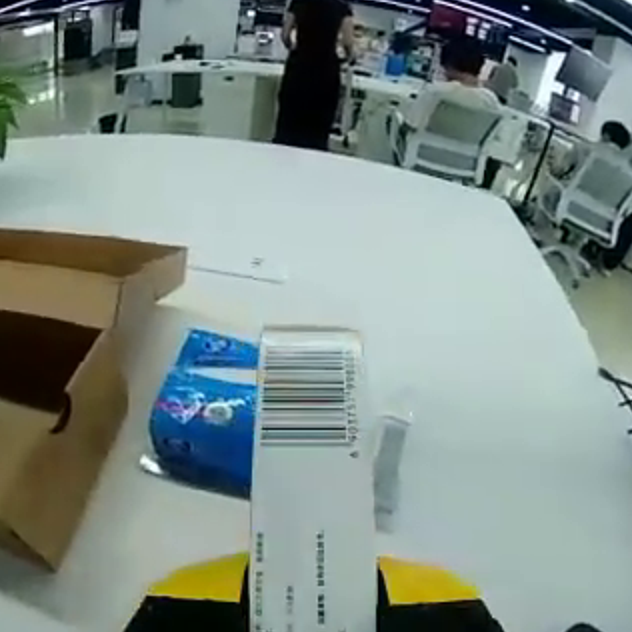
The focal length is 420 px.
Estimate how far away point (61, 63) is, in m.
3.92
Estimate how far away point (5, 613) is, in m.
0.20
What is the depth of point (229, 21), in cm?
392.1
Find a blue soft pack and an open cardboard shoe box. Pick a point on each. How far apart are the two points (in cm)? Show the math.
Blue soft pack: at (209, 427), depth ≈ 26.9 cm
Open cardboard shoe box: at (9, 383), depth ≈ 31.8 cm
Difference across the image ≈ 20.9 cm
Depth difference = 31.8 - 26.9 = 4.9 cm
Straight-line distance = sqrt(difference across the image^2 + depth difference^2) = sqrt(20.9^2 + 4.9^2) = 21.5 cm
